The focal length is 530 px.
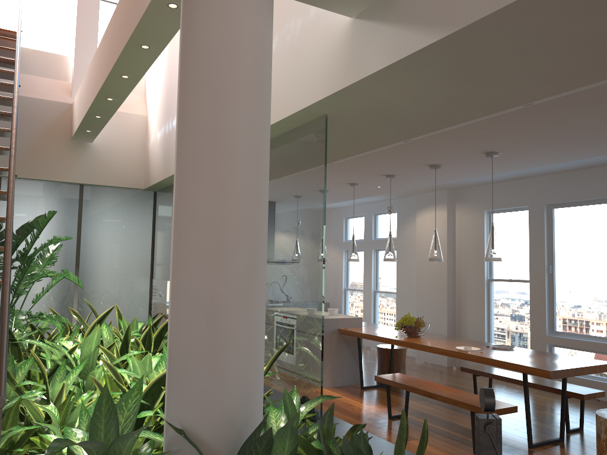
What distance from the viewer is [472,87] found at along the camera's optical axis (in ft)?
7.77

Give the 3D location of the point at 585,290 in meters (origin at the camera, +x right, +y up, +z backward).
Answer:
(3.41, -0.75, -6.34)

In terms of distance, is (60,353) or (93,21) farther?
(93,21)

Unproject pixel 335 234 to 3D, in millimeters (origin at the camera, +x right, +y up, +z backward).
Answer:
(666, -156, -11041)

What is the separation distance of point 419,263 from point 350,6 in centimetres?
671

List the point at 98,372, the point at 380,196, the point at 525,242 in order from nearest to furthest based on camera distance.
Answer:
the point at 98,372 → the point at 525,242 → the point at 380,196

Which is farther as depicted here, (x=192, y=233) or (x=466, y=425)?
(x=466, y=425)

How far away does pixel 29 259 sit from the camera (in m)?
4.33

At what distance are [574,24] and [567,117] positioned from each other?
213 cm

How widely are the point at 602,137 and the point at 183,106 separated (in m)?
3.69

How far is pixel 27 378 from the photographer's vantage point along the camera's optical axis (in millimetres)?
3417

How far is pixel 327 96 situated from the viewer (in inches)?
99.6

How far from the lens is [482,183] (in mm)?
7570

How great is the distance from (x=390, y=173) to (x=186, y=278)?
14.9 feet

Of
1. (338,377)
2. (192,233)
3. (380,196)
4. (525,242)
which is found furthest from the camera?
(380,196)

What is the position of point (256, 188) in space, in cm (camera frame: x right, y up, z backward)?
(-16, 13, -175)

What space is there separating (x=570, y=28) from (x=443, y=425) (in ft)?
13.3

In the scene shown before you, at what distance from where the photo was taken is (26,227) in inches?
170

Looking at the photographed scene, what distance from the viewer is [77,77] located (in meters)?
5.54

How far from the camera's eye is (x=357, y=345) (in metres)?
6.64

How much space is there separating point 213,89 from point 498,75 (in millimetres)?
1241

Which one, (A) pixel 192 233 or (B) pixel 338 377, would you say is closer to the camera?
(A) pixel 192 233

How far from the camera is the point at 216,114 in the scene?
1696mm
